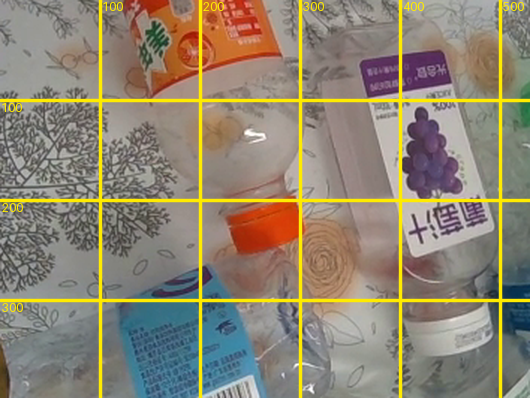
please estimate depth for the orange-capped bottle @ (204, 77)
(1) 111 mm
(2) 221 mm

2

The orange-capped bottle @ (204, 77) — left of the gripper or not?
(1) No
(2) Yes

2

